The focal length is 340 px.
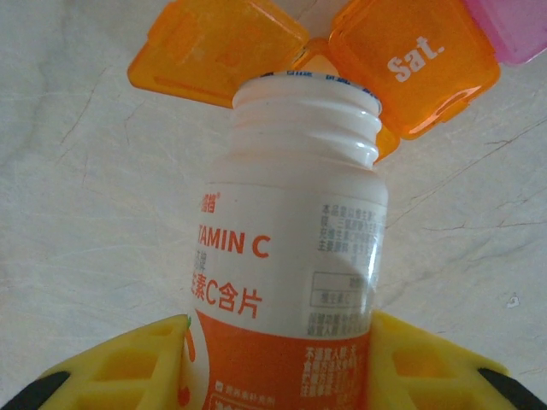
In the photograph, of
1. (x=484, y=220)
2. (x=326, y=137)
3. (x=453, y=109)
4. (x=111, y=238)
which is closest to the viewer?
(x=326, y=137)

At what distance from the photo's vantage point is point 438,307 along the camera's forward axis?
0.563 feet

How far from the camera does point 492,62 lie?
0.08 meters

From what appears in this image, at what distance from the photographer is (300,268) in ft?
0.20

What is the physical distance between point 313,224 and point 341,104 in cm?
2.4

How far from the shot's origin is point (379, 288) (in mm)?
167

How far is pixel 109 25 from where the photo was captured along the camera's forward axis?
107mm

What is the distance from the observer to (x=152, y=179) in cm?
14.2

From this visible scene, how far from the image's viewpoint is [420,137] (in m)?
0.12

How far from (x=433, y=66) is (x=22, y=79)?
5.37 inches

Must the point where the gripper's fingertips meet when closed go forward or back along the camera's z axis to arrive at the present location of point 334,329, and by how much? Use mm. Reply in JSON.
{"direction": "back", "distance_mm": 28}

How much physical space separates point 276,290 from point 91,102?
0.11 m

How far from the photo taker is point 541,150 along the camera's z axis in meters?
0.12

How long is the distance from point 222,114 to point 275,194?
0.07 metres

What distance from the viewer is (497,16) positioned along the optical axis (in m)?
0.07

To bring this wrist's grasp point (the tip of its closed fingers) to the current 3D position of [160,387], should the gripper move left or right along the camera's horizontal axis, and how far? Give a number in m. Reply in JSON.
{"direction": "left", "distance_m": 0.021}

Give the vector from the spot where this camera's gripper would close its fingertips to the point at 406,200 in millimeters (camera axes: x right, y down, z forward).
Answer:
(55, -38, 42)

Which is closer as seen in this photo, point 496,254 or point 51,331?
point 496,254

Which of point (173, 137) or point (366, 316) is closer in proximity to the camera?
point (366, 316)

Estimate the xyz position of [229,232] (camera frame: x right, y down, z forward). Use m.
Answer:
(-0.008, 0.005, 0.065)

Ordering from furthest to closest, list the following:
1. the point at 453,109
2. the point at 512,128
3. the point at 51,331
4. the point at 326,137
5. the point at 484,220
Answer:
the point at 51,331
the point at 484,220
the point at 512,128
the point at 453,109
the point at 326,137

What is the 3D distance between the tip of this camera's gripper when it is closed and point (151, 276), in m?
0.11

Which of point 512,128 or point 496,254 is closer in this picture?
point 512,128

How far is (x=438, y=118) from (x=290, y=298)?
0.07m

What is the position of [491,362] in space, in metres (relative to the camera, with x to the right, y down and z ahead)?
(0.046, 0.032, 0.069)

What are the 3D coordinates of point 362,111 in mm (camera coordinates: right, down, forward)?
(19, -19, 68)

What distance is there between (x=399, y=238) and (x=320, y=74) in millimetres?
103
